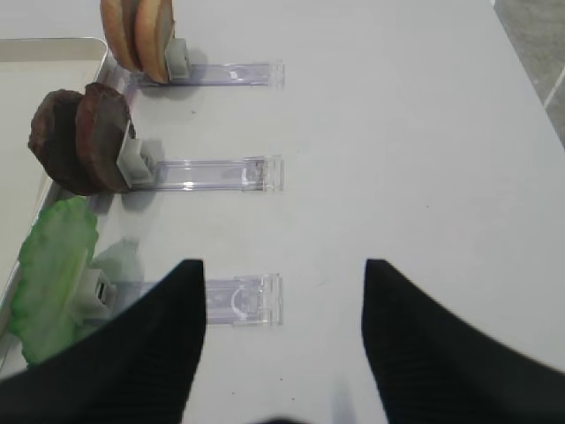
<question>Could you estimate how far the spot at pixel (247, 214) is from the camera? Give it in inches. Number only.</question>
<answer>15</answer>
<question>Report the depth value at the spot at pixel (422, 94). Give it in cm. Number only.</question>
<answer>47</answer>
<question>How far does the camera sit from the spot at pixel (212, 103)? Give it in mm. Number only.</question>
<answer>470</answer>
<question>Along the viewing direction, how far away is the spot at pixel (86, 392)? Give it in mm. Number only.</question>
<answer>59</answer>
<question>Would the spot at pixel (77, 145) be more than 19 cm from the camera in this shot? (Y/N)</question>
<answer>Y</answer>
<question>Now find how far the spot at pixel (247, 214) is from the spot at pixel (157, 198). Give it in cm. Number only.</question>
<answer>9</answer>
